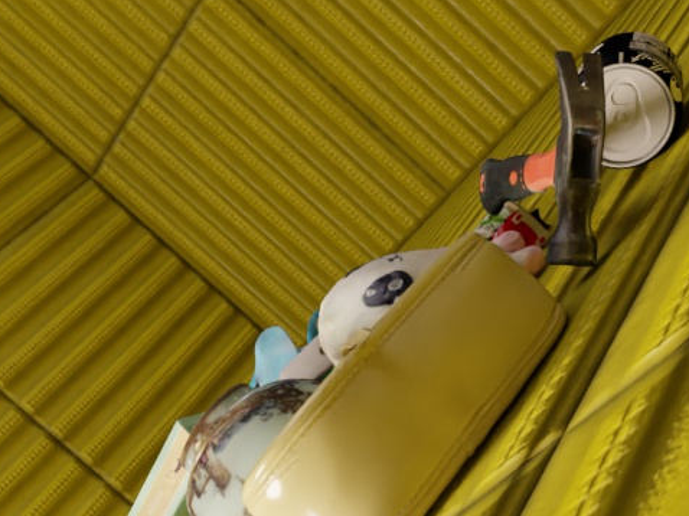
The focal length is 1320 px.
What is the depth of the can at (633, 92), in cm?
96.3
